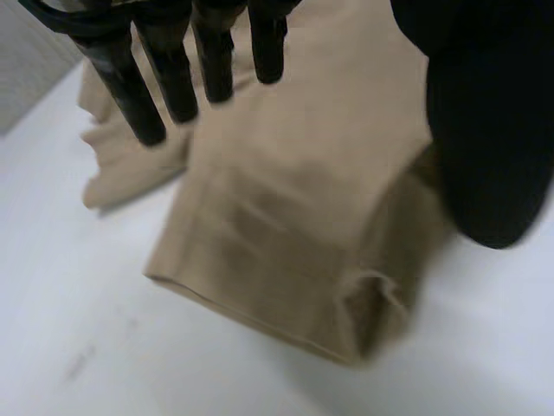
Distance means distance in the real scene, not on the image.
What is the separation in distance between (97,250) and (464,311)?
0.973ft

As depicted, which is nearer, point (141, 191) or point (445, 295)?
point (445, 295)

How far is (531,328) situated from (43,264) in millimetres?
395

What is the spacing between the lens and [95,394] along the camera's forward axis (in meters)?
0.229

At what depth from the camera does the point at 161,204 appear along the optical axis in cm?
31.1

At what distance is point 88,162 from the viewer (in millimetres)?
411

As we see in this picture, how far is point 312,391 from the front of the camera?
183 mm

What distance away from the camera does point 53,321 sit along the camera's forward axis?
0.931 feet

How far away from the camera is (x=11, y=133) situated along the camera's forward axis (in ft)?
2.016

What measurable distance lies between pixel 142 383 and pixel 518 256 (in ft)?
0.773

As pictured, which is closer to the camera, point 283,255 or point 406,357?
point 406,357

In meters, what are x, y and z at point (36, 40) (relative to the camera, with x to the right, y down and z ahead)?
(-0.442, -0.313, 0.619)

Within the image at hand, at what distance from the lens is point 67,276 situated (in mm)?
310

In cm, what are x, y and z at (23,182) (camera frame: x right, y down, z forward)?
(-34.8, -3.9, 46.2)

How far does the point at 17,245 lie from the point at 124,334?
228mm

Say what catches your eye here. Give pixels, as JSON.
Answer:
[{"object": "cloth", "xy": [303, 199]}]

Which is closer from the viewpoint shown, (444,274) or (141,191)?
(444,274)

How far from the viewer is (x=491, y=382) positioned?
0.155 metres
